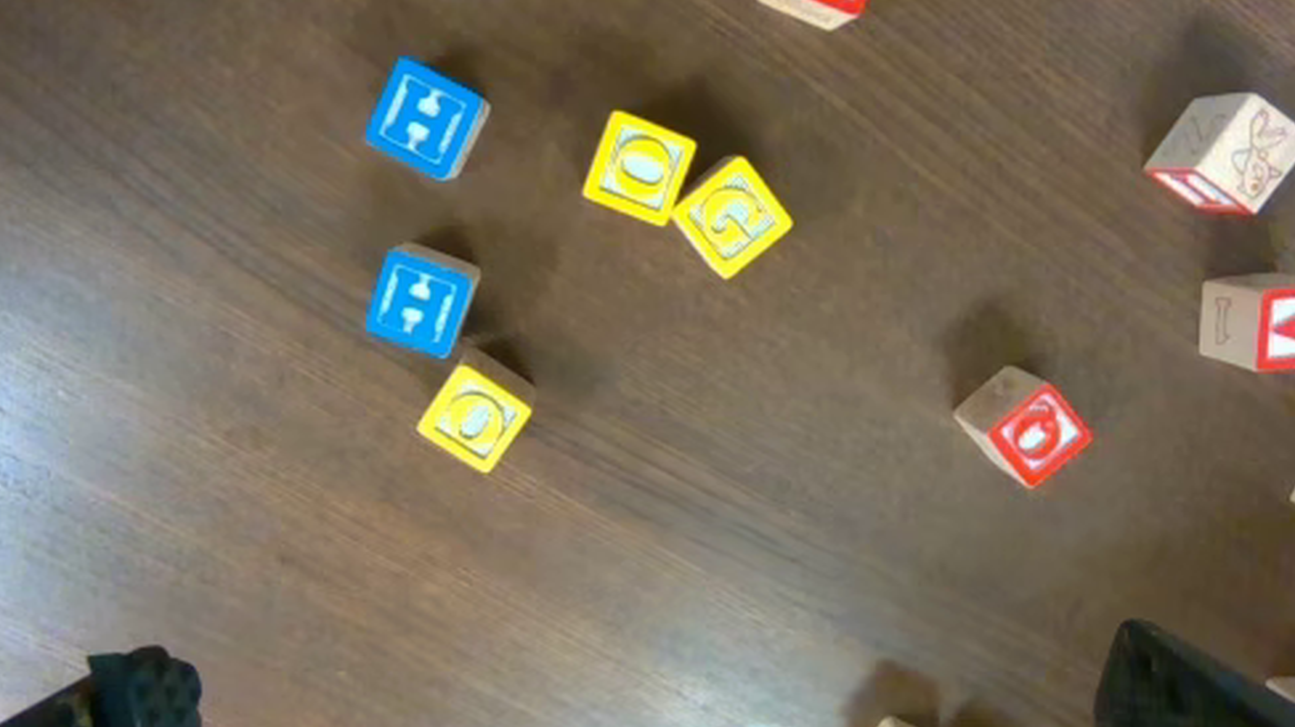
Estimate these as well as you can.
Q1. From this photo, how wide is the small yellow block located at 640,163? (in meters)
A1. 0.030

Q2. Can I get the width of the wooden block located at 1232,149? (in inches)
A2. 1.6

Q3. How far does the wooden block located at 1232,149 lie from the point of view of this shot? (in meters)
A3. 0.294

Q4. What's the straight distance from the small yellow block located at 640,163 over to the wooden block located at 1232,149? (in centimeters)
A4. 20.4

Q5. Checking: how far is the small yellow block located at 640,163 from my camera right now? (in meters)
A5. 0.287

